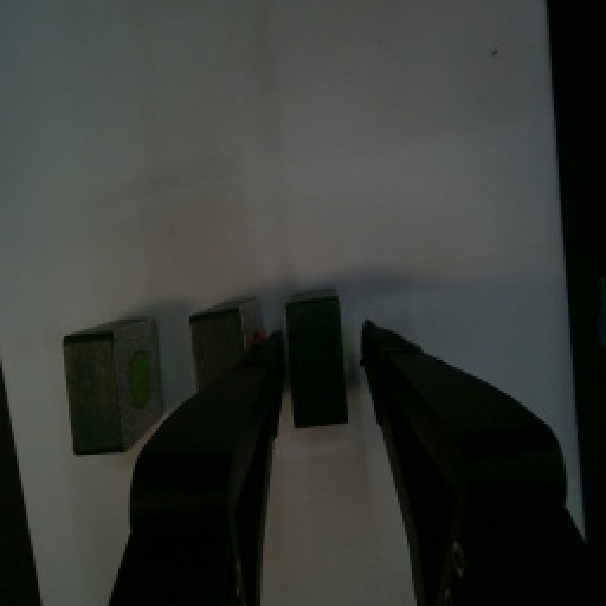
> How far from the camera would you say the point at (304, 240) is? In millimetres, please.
167 millimetres
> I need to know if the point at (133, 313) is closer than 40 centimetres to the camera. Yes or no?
yes
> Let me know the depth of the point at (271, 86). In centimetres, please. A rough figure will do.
16 centimetres
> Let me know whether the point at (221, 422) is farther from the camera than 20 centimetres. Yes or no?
no
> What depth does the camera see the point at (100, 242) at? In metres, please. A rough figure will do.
0.17 metres
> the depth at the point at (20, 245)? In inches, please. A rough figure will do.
7 inches
